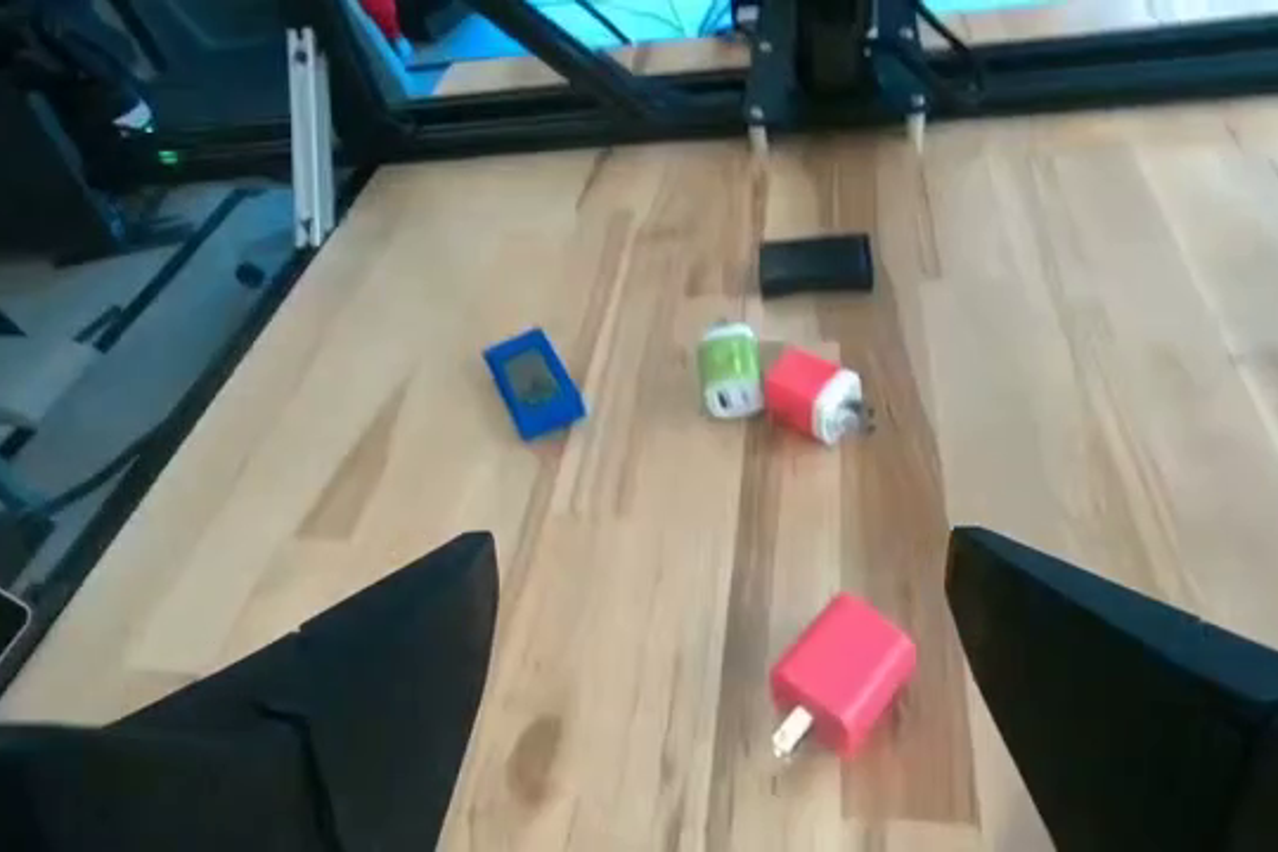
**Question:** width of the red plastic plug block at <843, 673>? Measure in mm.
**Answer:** 35 mm

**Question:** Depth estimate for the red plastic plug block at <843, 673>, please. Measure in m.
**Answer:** 0.247 m

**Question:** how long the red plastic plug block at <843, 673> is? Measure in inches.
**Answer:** 2.2 in

